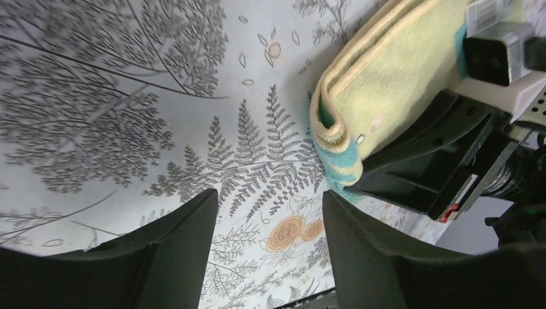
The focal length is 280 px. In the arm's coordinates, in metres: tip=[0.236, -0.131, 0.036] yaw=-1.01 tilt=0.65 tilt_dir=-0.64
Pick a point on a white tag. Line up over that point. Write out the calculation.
White tag: pixel (486, 19)
Spot straight below the gripper: (239, 163)
Gap right in the picture ≈ 0.220 m
Gap up in the picture ≈ 0.061 m
Picture right, in the arm's axes = (cos(yaw), sin(yaw)) = (cos(-1.01), sin(-1.01)) = (0.532, -0.847)
Picture up, in the arm's axes = (-sin(yaw), cos(yaw)) = (0.847, 0.532)
Move = gap right · picture right + gap up · picture up = 0.220 · (0.532, -0.847) + 0.061 · (0.847, 0.532) = (0.169, -0.154) m
Target = tip + move = (0.236, -0.131) + (0.169, -0.154) = (0.405, -0.285) m
Distance to move = √(0.169² + (-0.154)²) = 0.229 m
Lined up before the move (within 0.02 m)? 0.229 ≥ 0.02, so no
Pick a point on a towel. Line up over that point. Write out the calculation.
Towel: pixel (398, 62)
Spot straight below the gripper: (239, 163)
Gap right in the picture ≈ 0.118 m
Gap up in the picture ≈ 0.044 m
Picture right, in the arm's axes = (cos(yaw), sin(yaw)) = (cos(-1.01), sin(-1.01)) = (0.532, -0.847)
Picture up, in the arm's axes = (-sin(yaw), cos(yaw)) = (0.847, 0.532)
Move = gap right · picture right + gap up · picture up = 0.118 · (0.532, -0.847) + 0.044 · (0.847, 0.532) = (0.100, -0.077) m
Target = tip + move = (0.236, -0.131) + (0.100, -0.077) = (0.336, -0.208) m
Distance to move = √(0.100² + (-0.077)²) = 0.126 m
Lined up before the move (within 0.02 m)? 0.126 ≥ 0.02, so no
